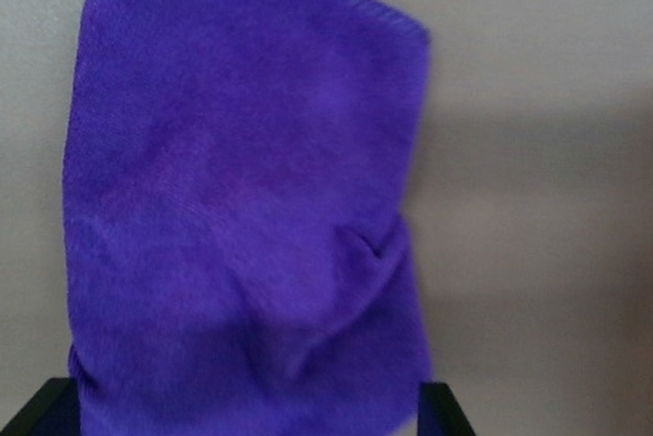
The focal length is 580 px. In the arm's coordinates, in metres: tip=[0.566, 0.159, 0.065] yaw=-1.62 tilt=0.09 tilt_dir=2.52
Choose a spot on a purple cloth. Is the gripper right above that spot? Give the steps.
Purple cloth: pixel (250, 348)
Going straight down, the gripper lands at: (267, 324)
Error right in the picture ≈ -0.006 m
Error up in the picture ≈ -0.010 m
Picture right, in the arm's axes = (cos(yaw), sin(yaw)) = (cos(-1.62), sin(-1.62)) = (-0.049, -0.999)
Picture up, in the arm's axes = (-sin(yaw), cos(yaw)) = (0.999, -0.049)
Move = error right * picture right + error up * picture up = -0.006 * (-0.049, -0.999) + (-0.010) * (0.999, -0.049) = (-0.010, 0.006) m
New position = tip + move = (0.566, 0.159) + (-0.010, 0.006) = (0.556, 0.165) m
Length of the move = sqrt((-0.010)^2 + 0.006^2) = 0.012 m
Lined up (within 0.02 m)? 0.012 < 0.02, so yes
